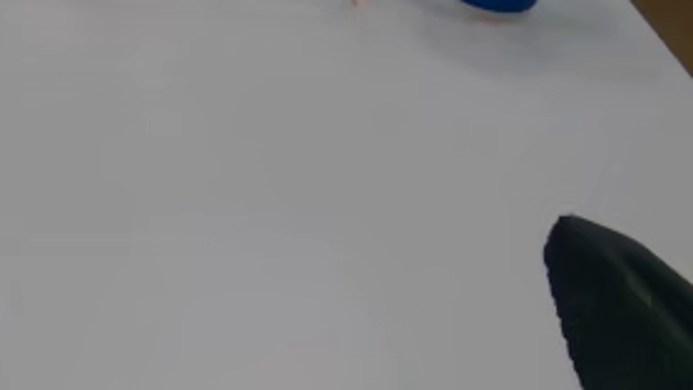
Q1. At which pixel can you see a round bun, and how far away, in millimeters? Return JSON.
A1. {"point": null, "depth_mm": null}

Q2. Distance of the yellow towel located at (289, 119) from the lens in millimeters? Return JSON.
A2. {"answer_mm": null}

Q3. Camera-wise, the spot at pixel (542, 152) or the table located at (207, 316), which is closer? Return JSON.
A3. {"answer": "table located at (207, 316)"}

Q4. what is distance between the spot at pixel (289, 311) and the spot at pixel (401, 78)
(Unit: millimeters) Return JSON.
A4. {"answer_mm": 200}

Q5. What's the distance from my viewpoint to the spot at pixel (1, 6) in millimeters? Return JSON.
A5. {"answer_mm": 447}

